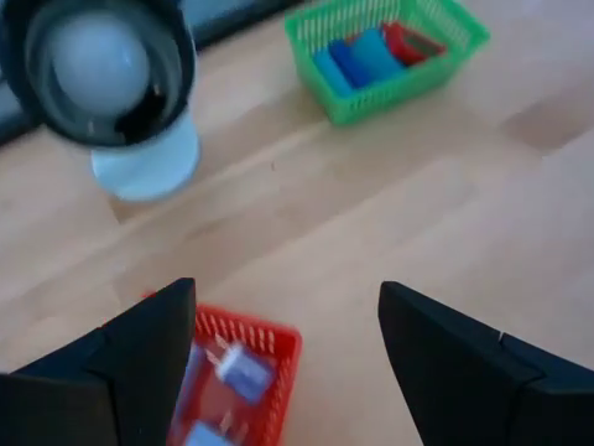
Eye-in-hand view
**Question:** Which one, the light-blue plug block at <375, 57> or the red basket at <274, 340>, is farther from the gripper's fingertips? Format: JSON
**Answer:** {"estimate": "light-blue plug block"}

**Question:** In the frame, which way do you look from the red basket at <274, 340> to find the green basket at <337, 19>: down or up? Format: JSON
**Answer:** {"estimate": "up"}

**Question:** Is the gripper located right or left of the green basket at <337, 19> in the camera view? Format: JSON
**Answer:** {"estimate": "left"}

